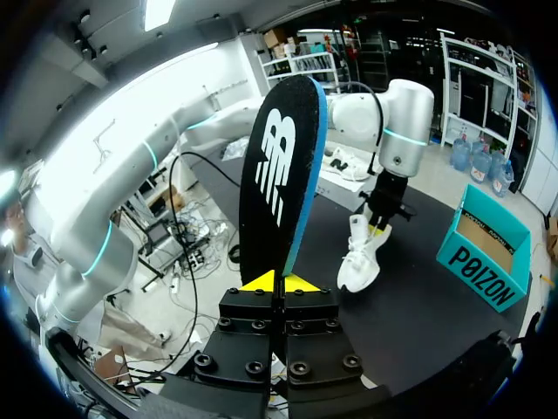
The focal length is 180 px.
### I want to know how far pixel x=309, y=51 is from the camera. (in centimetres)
I'd estimate 298.3 centimetres.

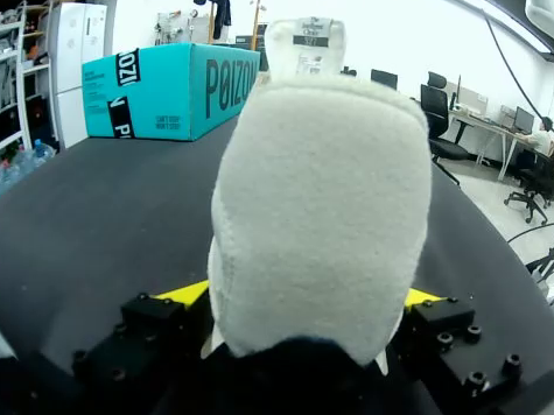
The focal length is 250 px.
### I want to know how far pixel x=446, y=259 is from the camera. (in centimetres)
I'd estimate 17.1 centimetres.

